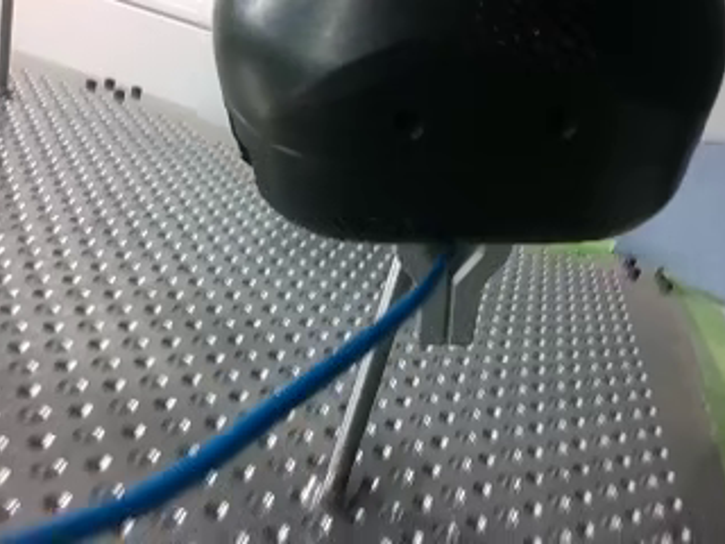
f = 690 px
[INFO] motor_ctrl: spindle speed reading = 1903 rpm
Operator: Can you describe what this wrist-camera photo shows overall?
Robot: A large, rounded black housing fills the top of the view, with grey gripper jaws pointing down beneath it. A blue cable sweeps across the foreground, and a slim metal rod stands near the jaws. Behind them is a grey metal surface covered in rows of holes, with a few small dark pieces near its far edges.
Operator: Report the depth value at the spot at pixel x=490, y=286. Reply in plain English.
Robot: The spot at pixel x=490, y=286 sits about 460 millimetres away.
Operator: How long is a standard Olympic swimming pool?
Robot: A standard Olympic swimming pool is 50 metres long.
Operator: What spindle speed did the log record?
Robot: 1903 rpm
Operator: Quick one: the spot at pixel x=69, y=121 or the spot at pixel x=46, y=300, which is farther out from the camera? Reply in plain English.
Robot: The spot at pixel x=69, y=121 is further.
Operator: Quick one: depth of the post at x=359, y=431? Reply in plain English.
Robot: Approximately 222 millimetres.
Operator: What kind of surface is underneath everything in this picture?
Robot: It is a grey metal surface with a regular grid of small holes.
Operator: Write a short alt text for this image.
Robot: A black robot gripper with grey jaws and a blue cable above a perforated metal surface.
